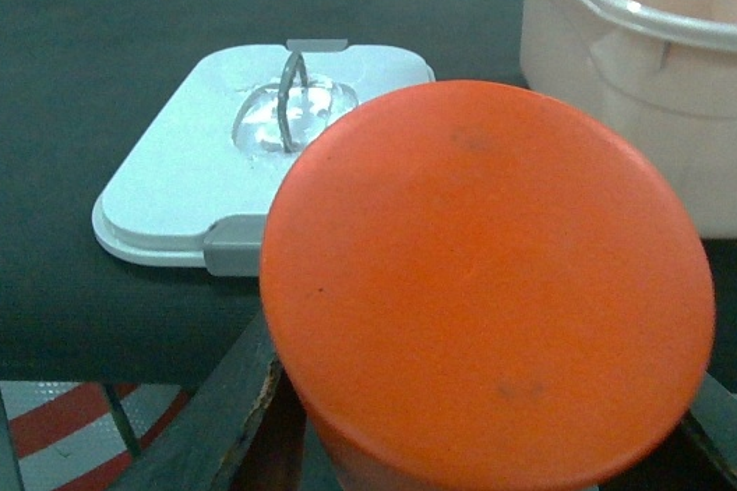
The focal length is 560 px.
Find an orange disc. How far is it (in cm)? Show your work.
Location: (487, 283)
Edge pixels: (261, 285), (711, 285)
Apparent size = 711 - 261 = 450 px
Real size ≈ 5.1 cm
Depth = focal length · real size / apparent size = 560 · 5.1 / 450 = 6.3 cm
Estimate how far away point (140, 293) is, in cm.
32.0
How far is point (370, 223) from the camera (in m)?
0.062
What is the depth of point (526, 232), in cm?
6.1
